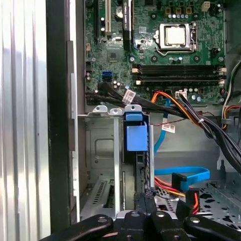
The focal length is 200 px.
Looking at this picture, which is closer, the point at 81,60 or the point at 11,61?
the point at 81,60

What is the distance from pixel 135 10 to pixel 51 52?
8.73 inches

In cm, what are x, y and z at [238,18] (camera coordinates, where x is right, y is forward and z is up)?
(19.1, 31.2, 16.6)

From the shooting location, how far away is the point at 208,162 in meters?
0.360

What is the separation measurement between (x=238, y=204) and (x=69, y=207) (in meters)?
0.233

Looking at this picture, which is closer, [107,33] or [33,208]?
[107,33]

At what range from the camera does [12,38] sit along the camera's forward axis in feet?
1.219

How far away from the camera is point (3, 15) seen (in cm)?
37.2

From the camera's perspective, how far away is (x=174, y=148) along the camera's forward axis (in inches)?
14.24

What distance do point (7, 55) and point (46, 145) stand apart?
6.97 inches

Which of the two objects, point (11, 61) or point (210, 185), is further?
point (11, 61)

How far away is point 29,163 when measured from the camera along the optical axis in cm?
37.0

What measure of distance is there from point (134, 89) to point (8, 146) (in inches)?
9.91

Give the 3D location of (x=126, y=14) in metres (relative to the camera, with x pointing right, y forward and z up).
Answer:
(0.009, 0.277, 0.147)

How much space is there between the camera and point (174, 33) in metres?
0.338

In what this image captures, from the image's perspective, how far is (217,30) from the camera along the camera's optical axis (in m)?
0.342

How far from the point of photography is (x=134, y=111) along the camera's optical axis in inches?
8.10
